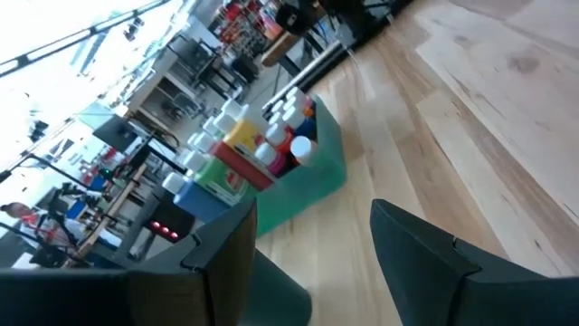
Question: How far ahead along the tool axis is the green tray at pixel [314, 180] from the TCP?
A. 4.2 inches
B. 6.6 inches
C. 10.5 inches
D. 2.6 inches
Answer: C

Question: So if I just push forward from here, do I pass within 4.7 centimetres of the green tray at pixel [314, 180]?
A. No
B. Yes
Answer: A

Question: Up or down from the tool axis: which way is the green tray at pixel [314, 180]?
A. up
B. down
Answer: B

